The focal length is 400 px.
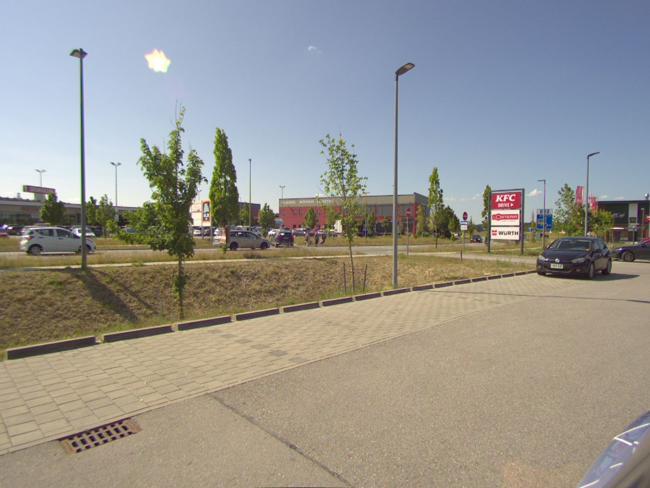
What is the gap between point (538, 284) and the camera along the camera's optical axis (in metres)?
12.8

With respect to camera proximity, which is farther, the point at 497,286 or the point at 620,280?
the point at 620,280

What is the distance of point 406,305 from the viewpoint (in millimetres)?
8980

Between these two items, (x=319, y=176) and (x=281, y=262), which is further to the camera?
(x=281, y=262)

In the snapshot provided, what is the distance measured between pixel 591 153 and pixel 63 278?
2673 cm

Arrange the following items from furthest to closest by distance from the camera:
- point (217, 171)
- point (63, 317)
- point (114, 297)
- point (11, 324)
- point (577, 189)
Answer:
point (577, 189) → point (217, 171) → point (114, 297) → point (63, 317) → point (11, 324)

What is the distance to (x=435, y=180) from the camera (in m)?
35.4

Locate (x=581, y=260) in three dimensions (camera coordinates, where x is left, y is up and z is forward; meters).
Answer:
(-9.02, -0.54, 14.76)

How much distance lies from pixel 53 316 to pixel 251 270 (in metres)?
7.39

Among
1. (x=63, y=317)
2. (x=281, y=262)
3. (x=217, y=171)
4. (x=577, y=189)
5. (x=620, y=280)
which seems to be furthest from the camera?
(x=577, y=189)

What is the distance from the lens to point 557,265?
15173mm

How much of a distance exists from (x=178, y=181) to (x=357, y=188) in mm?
7198

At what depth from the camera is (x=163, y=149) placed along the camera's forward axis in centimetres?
1114

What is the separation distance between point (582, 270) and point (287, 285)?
1085 cm

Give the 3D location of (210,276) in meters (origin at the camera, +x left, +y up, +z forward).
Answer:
(4.41, -1.21, 15.22)

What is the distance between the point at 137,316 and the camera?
1204 cm

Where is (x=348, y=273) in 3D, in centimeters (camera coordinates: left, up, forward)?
(-106, -132, 1894)

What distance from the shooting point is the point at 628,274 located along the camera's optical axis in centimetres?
1665

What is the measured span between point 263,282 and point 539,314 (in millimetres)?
10561

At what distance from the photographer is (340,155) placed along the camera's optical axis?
1595 centimetres

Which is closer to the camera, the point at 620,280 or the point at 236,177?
the point at 620,280

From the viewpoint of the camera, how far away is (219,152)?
21552 millimetres

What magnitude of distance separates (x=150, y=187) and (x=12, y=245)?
924 inches
